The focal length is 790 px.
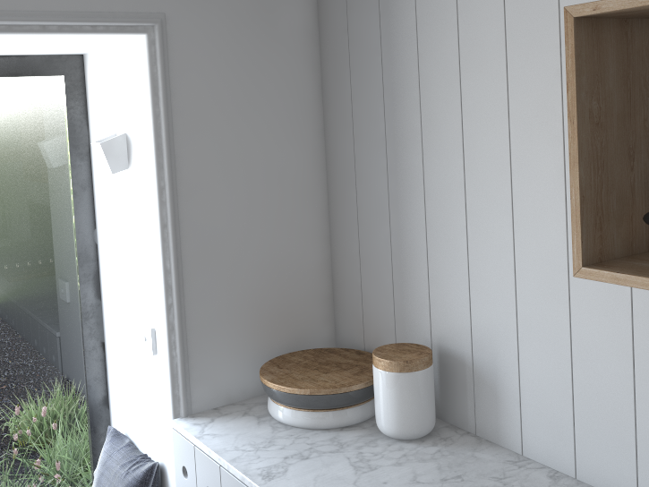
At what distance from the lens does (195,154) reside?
2216 millimetres

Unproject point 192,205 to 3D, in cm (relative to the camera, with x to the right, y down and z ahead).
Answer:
(-38, -11, 223)

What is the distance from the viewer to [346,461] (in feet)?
6.43

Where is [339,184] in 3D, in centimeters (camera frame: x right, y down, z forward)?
(5, -18, 242)

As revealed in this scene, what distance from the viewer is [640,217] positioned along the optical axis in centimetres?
142

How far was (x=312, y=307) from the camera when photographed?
250cm

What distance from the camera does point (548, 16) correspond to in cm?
168

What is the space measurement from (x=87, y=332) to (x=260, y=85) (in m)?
1.06

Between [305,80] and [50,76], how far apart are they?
0.86 m

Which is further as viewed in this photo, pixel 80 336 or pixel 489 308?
pixel 80 336

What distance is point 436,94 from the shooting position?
200 cm

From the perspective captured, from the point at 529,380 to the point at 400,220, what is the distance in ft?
1.82

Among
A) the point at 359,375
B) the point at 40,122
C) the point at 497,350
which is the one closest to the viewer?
the point at 497,350

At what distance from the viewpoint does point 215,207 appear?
2.27 m

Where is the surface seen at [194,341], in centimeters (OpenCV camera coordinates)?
(-37, 28, 228)

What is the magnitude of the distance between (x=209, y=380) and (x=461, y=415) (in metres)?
0.72

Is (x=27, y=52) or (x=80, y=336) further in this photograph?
(x=80, y=336)

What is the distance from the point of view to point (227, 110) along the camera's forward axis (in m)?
2.26

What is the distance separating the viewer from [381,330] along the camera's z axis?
234 centimetres

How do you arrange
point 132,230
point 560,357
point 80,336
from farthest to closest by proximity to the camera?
1. point 80,336
2. point 132,230
3. point 560,357

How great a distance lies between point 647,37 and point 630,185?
0.87 ft

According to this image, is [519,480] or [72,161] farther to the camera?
[72,161]

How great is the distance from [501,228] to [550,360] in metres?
0.31
